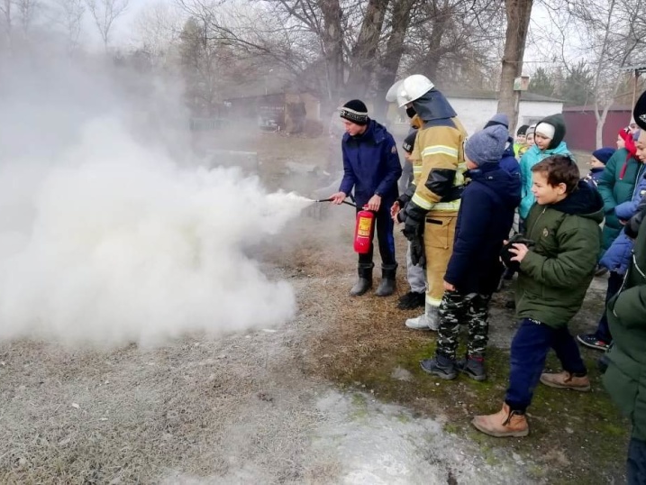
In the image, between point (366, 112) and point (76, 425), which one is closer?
point (76, 425)

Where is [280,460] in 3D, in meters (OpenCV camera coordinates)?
(-0.24, 1.23, 2.70)

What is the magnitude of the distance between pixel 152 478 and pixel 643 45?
22111 mm

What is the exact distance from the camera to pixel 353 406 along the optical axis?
3.22 metres

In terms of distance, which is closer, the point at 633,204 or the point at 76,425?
the point at 76,425

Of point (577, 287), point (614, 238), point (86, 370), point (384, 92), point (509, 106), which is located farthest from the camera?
point (384, 92)

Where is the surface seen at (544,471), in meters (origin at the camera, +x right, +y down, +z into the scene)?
(1.24, 1.28, 2.65)

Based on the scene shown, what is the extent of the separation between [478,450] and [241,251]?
14.3ft

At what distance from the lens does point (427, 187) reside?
3711mm

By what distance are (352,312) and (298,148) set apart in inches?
644

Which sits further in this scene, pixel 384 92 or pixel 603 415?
pixel 384 92

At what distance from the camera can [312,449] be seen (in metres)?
2.80

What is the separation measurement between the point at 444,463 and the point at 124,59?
297 inches

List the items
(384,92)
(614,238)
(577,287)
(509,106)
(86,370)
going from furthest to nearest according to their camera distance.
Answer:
(384,92) > (509,106) > (614,238) > (86,370) > (577,287)

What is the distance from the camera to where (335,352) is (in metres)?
3.92

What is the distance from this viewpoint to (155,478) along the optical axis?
2.57 m

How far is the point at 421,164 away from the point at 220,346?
2.29 m

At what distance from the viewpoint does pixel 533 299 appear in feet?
9.30

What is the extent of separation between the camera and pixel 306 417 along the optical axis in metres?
3.08

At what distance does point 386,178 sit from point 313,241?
9.15ft

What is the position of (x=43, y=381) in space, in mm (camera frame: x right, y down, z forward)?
(-1972, 983, 3396)

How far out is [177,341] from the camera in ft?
13.1

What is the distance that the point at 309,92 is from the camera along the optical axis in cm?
1343
